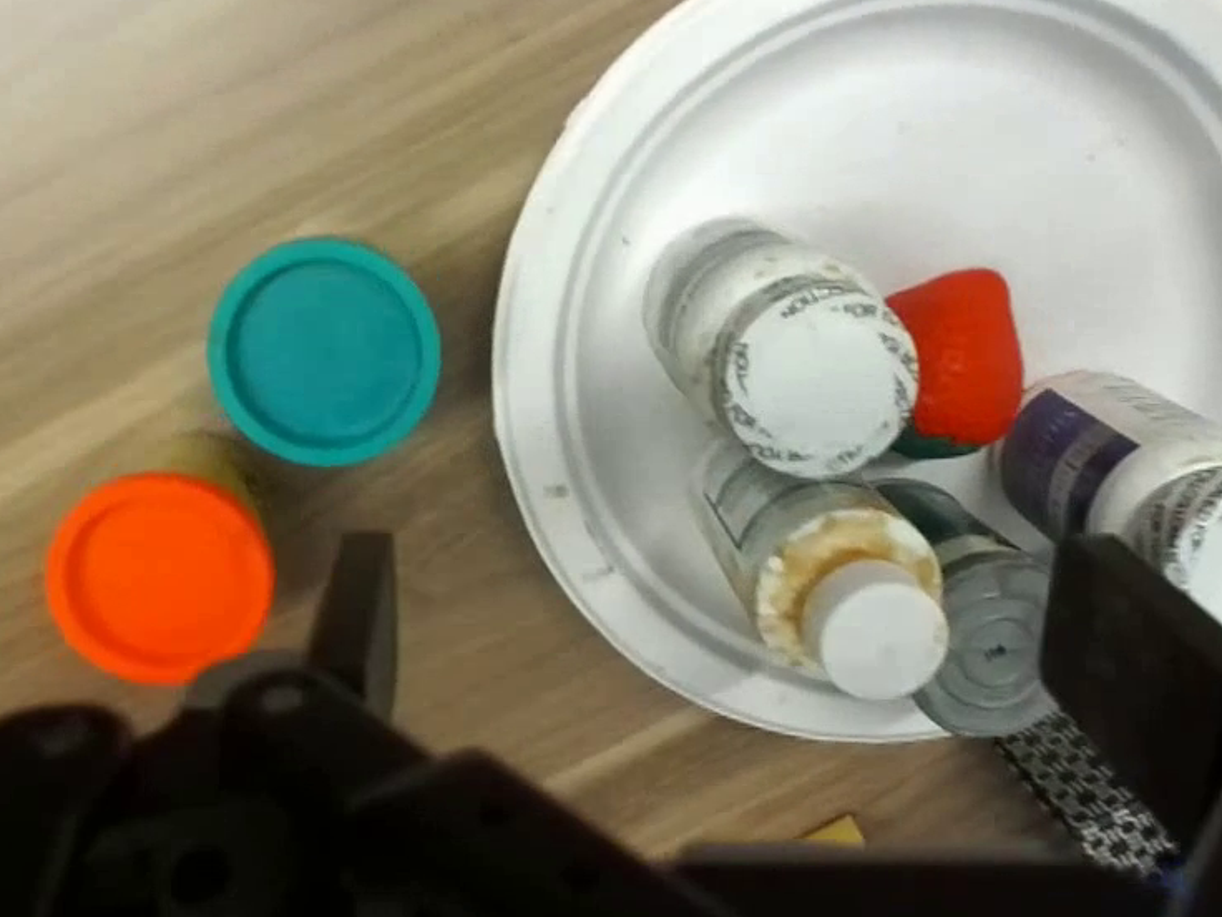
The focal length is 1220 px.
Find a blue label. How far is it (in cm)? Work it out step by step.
Pixel: (1061, 452)
Edges: (1022, 514), (1088, 414)
Size in the image = sqrt((1088 - 1022)^2 + (514 - 414)^2) = 120 px
Physical size ≈ 3.0 cm
Depth = focal length * physical size / size in the image = 1220 * 3.0 / 120 = 30.5 cm
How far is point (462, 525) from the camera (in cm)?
33.7
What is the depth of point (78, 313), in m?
0.315
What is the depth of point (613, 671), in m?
0.353
